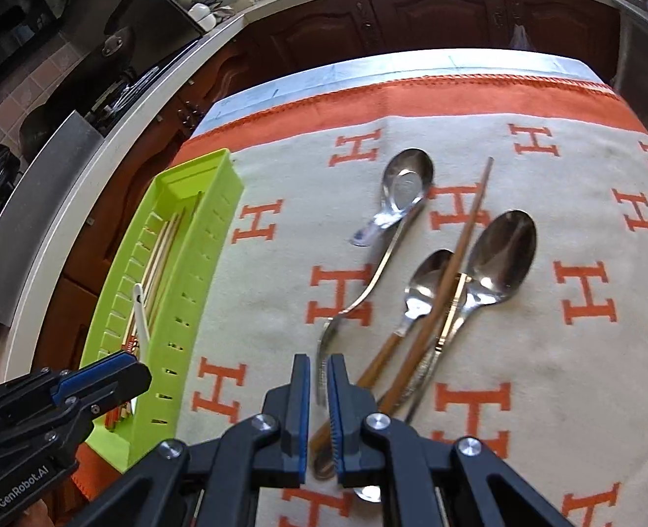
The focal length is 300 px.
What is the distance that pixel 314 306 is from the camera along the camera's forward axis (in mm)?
208

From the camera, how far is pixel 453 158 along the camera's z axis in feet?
0.76

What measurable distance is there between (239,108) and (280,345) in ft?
1.35

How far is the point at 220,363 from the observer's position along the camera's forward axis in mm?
211

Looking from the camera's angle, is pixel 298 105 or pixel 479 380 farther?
pixel 298 105

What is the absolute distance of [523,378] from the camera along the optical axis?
0.448 feet

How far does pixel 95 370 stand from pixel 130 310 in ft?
0.54

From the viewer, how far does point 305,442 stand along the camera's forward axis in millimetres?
71

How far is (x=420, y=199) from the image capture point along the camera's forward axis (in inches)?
8.49

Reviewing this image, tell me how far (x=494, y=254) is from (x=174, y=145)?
579 millimetres

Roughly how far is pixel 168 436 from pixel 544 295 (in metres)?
0.29

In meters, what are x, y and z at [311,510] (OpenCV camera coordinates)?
(-0.006, 0.148, 0.136)

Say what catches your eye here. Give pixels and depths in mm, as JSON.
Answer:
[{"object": "tray", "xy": [202, 251], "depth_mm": 243}, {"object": "fork", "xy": [354, 300], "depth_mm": 200}, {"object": "chopstick", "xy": [467, 231], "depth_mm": 185}, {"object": "large polished spoon", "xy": [507, 246], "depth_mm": 159}, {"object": "wood-handled spoon", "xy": [428, 275], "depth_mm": 181}, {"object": "soup spoon", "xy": [406, 182], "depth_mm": 228}]

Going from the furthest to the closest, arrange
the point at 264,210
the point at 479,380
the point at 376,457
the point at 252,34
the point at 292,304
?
the point at 252,34, the point at 264,210, the point at 292,304, the point at 479,380, the point at 376,457

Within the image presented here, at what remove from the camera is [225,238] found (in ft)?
0.91

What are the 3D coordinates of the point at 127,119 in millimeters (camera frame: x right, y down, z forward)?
(-327, -250, 386)

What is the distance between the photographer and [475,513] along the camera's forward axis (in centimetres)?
4.2

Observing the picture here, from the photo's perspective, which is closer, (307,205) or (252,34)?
(307,205)
